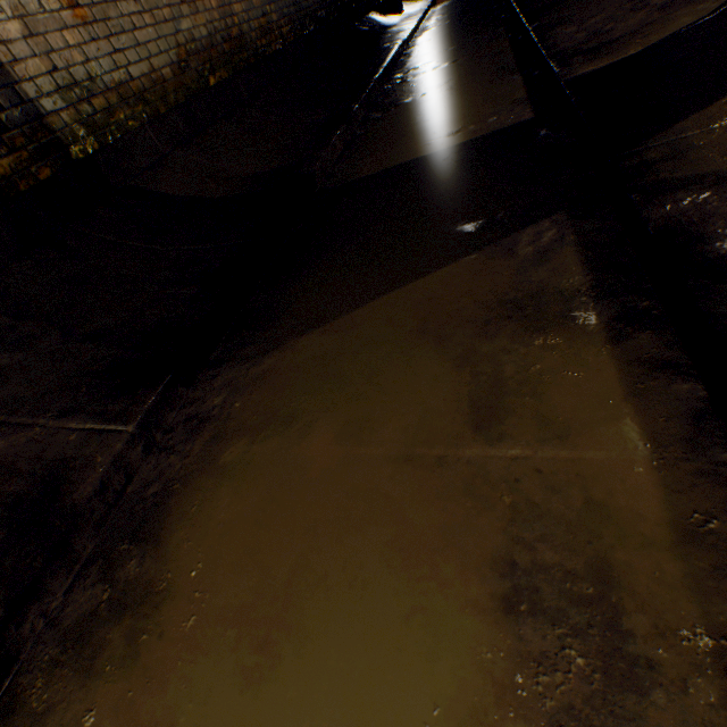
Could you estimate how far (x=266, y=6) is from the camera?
16.2ft

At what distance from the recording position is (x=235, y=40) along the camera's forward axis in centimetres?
428

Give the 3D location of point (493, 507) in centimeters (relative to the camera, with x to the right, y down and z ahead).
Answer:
(30, 33, 83)

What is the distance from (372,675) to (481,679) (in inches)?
7.9

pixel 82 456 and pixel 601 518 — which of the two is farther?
pixel 82 456

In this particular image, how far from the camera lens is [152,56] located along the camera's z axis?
3.19m

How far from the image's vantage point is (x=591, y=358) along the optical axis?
1.01 metres

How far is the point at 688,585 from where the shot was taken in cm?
64

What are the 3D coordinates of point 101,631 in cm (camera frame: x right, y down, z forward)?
(-67, 68, 93)

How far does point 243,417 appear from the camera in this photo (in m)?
1.30

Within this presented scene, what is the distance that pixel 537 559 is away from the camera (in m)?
0.73

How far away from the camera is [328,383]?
4.18 ft

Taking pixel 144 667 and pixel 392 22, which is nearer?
pixel 144 667

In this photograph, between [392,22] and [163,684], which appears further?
[392,22]

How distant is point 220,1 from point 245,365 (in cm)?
494

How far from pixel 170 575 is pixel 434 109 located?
372 centimetres

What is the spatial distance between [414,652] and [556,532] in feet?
1.21

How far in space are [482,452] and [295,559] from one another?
533mm

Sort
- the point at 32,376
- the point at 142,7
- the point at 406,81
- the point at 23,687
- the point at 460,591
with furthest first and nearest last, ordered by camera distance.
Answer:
the point at 406,81 > the point at 142,7 > the point at 32,376 > the point at 23,687 > the point at 460,591

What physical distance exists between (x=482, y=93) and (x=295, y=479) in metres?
3.47

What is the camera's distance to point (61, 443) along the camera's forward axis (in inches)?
51.2

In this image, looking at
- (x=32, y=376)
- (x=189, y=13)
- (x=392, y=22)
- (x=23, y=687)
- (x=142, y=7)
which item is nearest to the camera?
(x=23, y=687)

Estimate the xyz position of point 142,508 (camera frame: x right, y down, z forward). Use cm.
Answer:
(-71, 46, 116)
